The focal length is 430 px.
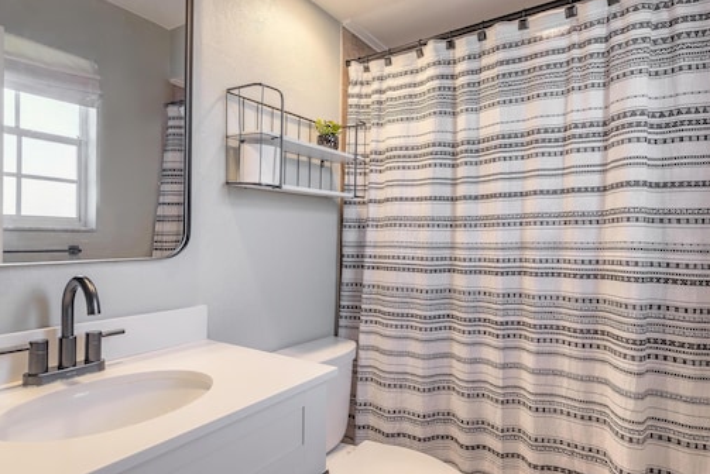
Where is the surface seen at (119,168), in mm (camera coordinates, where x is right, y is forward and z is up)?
(-624, 1157, 182)

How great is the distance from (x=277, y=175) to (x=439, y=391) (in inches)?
41.5

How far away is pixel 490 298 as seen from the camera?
1.60 meters

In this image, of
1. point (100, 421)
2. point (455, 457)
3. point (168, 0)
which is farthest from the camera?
point (455, 457)

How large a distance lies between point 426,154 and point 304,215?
547mm

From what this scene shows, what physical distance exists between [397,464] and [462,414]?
348 mm

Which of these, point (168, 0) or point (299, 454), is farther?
point (168, 0)

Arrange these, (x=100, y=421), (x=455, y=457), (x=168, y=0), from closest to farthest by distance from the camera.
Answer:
(x=100, y=421)
(x=168, y=0)
(x=455, y=457)

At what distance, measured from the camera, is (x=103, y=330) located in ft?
3.57

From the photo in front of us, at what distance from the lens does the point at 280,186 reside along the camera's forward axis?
4.66 feet

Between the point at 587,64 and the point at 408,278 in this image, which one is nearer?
the point at 587,64

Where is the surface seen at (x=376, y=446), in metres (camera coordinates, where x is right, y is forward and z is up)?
(0.08, 1.56, -0.75)

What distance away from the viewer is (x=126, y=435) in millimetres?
712

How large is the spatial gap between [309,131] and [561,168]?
0.95 meters

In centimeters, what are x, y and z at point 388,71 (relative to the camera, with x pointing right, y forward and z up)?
(15, 185, 71)

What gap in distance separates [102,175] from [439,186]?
1147 mm

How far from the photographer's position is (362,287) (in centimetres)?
191

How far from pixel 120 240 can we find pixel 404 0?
1369mm

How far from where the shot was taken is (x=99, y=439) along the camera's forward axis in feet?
2.29

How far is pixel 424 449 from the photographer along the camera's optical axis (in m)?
1.73

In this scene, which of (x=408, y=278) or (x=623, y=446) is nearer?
(x=623, y=446)

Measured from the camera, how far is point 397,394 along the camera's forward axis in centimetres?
177

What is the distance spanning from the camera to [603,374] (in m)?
1.38
